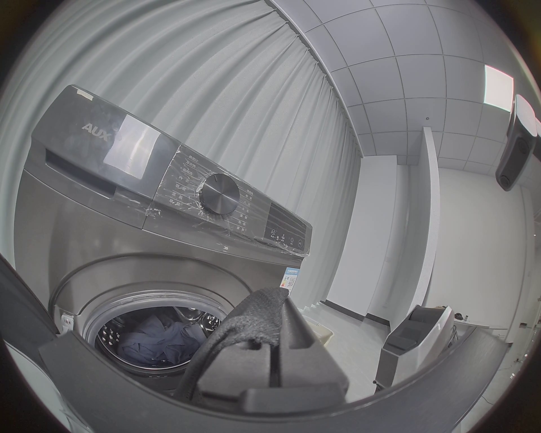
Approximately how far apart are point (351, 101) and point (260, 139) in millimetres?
1851

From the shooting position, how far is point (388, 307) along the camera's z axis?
163.4cm

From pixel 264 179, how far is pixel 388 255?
7.560ft

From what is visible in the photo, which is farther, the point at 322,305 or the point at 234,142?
the point at 322,305

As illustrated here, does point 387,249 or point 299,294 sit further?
point 387,249

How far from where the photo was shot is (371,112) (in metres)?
1.60

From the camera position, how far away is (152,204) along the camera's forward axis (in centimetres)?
14.7

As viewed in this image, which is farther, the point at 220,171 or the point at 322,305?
the point at 322,305

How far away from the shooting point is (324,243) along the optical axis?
1.72 m

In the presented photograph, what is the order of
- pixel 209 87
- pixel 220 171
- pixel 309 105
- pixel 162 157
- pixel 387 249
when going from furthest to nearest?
pixel 387 249 → pixel 309 105 → pixel 209 87 → pixel 220 171 → pixel 162 157

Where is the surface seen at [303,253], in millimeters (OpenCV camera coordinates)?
(86, 98, 370)

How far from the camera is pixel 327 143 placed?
148.9 centimetres

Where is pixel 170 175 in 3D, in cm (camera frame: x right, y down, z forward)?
(-12.6, -5.1, 16.1)

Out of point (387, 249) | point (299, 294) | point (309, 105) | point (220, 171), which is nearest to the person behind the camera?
point (220, 171)

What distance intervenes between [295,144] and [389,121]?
6.127 feet

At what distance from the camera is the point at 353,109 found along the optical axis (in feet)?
5.59

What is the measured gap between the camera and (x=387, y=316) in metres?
1.59

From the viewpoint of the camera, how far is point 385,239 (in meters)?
1.91

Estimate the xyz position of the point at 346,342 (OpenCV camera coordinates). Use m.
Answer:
(0.783, 1.288, 1.082)

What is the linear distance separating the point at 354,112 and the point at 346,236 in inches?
79.31

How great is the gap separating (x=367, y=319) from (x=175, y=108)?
3.16 m

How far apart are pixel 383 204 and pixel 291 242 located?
255.7 centimetres

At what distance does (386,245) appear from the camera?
1880 mm
